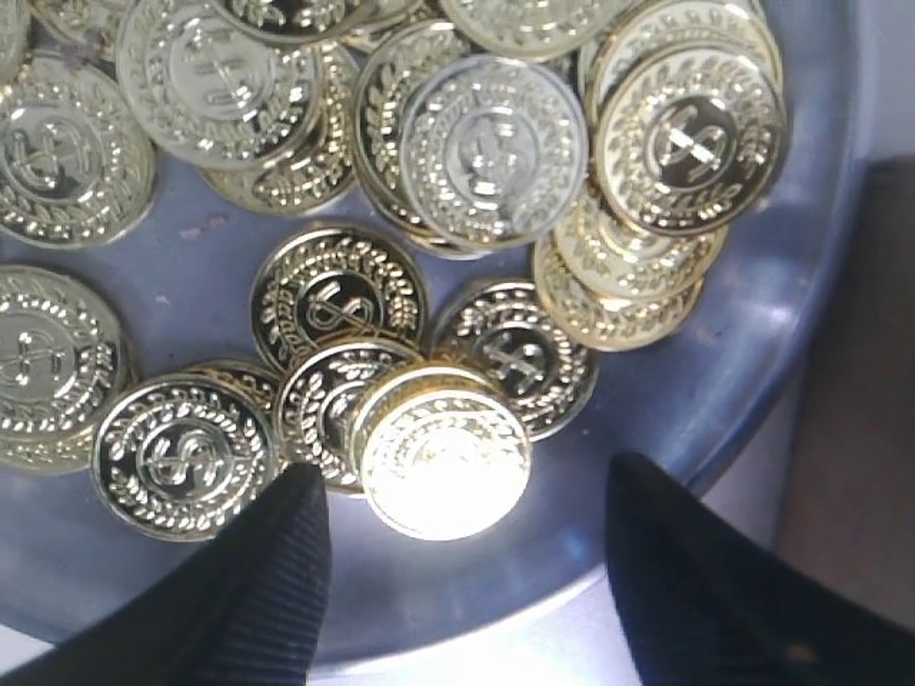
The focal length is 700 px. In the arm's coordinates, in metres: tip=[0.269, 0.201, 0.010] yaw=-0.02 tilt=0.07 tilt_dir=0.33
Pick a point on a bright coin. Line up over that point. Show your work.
Bright coin: pixel (445, 463)
Going straight down, the gripper lands at: (455, 453)
Error right in the picture ≈ -0.002 m
Error up in the picture ≈ -0.002 m
Picture right, in the arm's axes = (cos(yaw), sin(yaw)) = (cos(-0.02), sin(-0.02)) = (1.000, -0.020)
Picture up, in the arm's axes = (-sin(yaw), cos(yaw)) = (0.020, 1.000)
Move = error right × picture right + error up × picture up = -0.002 × (1.000, -0.020) + (-0.002) × (0.020, 1.000) = (-0.002, -0.002) m
Goal = tip + move = (0.269, 0.201) + (-0.002, -0.002) = (0.267, 0.199) m
Distance to move = √((-0.002)² + (-0.002)²) = 0.003 m
Lined up to begin with (within 0.02 m)? 0.003 < 0.02, so yes
